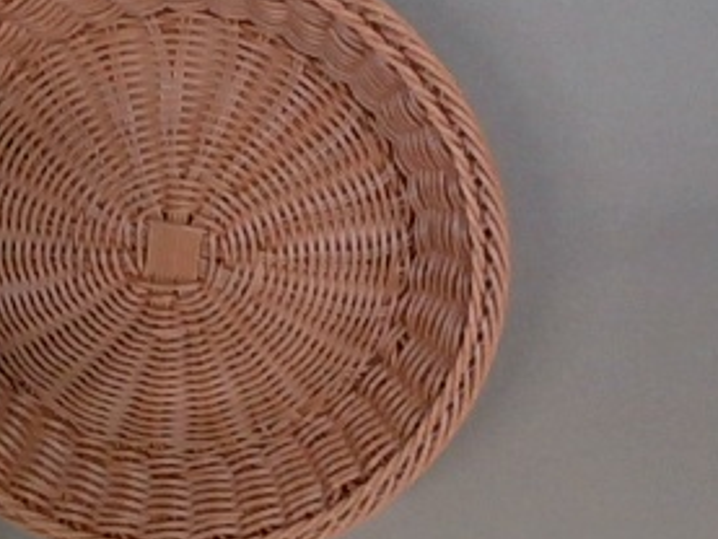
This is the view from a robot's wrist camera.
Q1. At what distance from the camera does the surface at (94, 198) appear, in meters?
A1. 0.463 meters.

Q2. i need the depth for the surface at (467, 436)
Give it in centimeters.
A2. 52.7 centimeters.

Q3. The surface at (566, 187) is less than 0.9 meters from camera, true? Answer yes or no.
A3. Yes.

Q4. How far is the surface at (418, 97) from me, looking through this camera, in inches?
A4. 16.2 inches.

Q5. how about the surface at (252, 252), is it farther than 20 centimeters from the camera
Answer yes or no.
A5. Yes.

